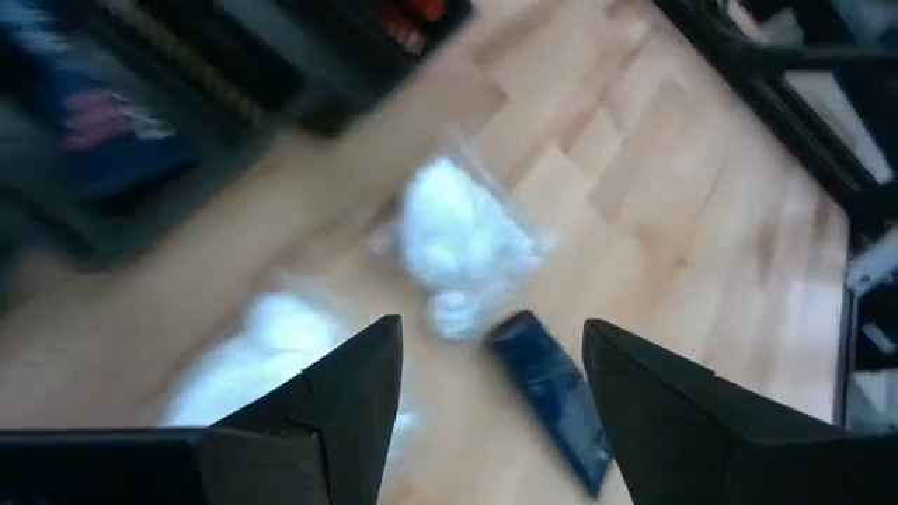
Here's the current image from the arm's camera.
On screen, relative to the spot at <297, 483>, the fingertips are higher.
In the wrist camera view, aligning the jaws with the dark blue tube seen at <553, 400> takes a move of 0.04 m right and 0.09 m down.
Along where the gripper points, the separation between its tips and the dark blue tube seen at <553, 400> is 0.10 m.
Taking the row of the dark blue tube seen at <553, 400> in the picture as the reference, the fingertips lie above it.
